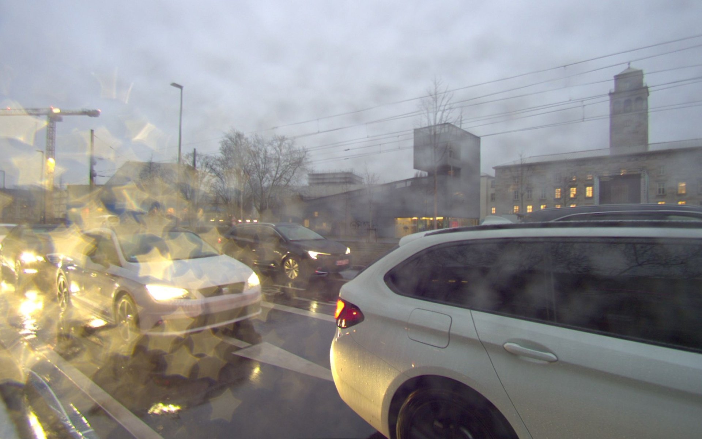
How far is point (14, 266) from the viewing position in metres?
9.46

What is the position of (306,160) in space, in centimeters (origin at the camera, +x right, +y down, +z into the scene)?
(-829, -1201, 7782)

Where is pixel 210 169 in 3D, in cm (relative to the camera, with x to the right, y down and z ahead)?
(-2424, -853, 6519)

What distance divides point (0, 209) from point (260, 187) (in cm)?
4041

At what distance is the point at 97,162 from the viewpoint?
33.9 metres

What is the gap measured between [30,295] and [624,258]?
1182 cm

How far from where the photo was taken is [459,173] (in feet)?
148

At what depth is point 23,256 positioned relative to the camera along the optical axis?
9.25m

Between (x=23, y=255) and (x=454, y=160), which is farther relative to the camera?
(x=454, y=160)

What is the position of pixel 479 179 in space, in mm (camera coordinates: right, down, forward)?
(18253, -5182, 49511)

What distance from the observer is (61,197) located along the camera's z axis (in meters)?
36.4

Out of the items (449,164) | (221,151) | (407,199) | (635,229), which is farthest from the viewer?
(221,151)

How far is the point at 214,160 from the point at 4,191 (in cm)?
2861

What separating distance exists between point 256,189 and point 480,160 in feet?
129

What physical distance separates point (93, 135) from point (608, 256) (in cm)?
4147

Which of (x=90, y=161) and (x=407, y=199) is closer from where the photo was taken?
(x=90, y=161)

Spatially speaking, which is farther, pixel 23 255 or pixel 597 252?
pixel 23 255

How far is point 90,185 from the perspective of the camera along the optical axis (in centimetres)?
3392

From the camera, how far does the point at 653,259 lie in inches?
61.9

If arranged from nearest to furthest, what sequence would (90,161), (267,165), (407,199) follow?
(90,161) < (407,199) < (267,165)

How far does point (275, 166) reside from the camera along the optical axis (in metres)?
78.0

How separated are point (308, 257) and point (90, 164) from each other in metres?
34.2

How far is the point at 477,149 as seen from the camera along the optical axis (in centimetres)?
4898
